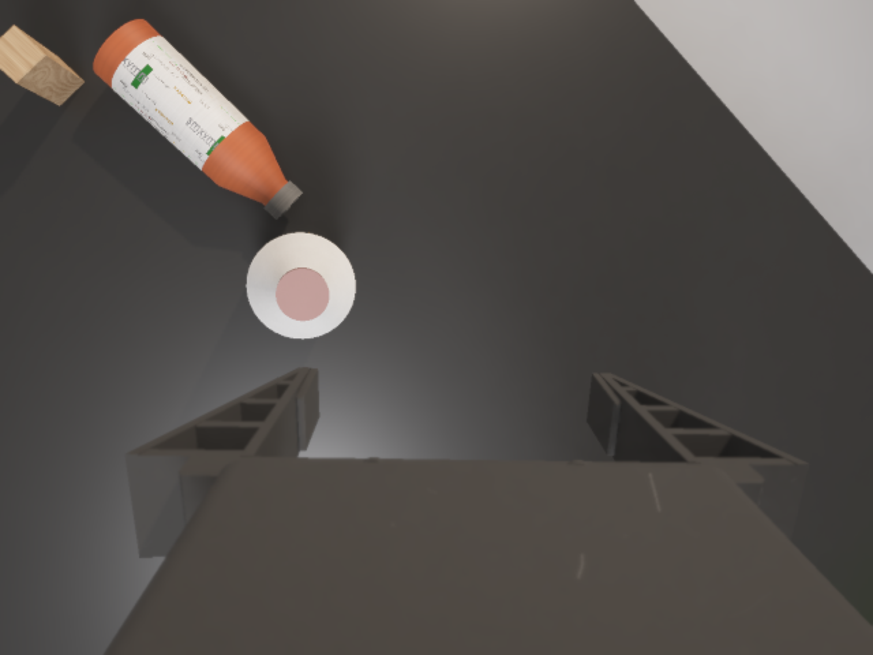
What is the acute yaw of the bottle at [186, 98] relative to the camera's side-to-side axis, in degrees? around 44°
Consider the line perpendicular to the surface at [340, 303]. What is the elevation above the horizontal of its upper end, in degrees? around 33°
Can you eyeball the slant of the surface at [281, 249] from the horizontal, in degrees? around 57°
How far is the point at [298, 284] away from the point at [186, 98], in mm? around 183 mm
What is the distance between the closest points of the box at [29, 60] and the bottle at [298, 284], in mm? around 176 mm
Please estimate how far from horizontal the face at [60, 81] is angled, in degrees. around 90°
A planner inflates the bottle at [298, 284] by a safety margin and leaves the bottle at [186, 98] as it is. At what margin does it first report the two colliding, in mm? around 13 mm
